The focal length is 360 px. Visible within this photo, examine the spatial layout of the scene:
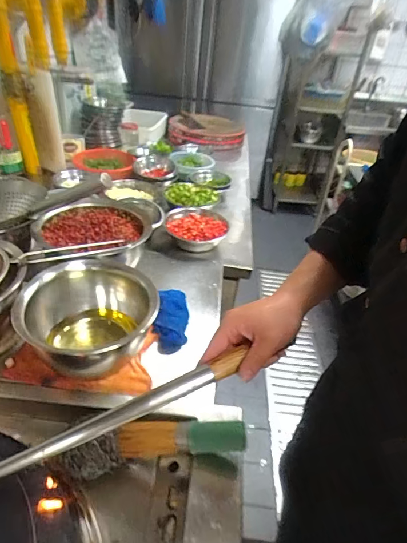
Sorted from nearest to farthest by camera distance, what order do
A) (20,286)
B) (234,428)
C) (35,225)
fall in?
1. (234,428)
2. (20,286)
3. (35,225)

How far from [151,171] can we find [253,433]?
1157mm

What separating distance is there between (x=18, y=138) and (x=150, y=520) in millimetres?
1346

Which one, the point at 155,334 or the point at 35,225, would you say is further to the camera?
the point at 35,225

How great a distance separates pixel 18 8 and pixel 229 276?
47.67 inches

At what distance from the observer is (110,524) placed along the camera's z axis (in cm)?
54.6

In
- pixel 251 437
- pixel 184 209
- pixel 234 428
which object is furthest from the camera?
pixel 251 437

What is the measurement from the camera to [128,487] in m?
0.599

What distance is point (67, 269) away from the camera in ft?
2.446

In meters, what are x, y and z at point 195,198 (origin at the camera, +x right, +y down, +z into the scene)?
(-0.030, -0.258, 1.267)

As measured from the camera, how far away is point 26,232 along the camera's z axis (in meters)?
0.863

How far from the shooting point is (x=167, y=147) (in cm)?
177.8

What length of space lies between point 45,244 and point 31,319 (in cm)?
20.9

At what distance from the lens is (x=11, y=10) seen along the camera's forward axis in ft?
4.131

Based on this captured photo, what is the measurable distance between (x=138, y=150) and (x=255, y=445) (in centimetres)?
137.9

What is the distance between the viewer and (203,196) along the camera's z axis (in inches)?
50.68

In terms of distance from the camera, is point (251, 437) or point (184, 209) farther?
point (251, 437)

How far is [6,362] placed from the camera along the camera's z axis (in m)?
0.688

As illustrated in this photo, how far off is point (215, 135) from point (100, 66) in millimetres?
771

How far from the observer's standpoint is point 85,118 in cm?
155.5

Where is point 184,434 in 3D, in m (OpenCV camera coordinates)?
(-0.029, 0.256, 0.568)

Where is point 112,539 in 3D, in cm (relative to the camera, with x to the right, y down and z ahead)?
(-13.4, 39.4, 53.0)

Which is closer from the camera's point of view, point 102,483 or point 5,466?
point 5,466
